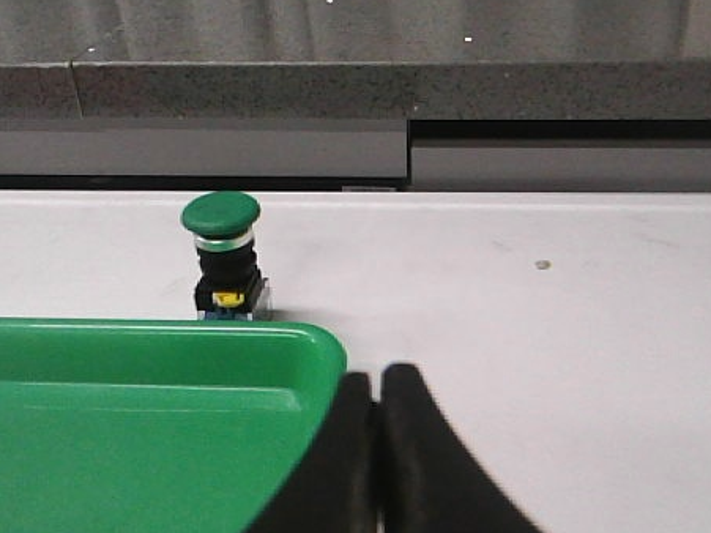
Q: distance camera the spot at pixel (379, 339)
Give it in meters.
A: about 0.413 meters
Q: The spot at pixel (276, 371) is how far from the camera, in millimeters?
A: about 380 millimeters
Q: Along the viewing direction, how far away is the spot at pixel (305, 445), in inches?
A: about 13.6 inches
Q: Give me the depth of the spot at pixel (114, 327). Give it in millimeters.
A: about 388 millimeters
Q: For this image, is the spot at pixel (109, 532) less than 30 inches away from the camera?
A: yes
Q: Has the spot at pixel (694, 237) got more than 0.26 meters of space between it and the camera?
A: yes
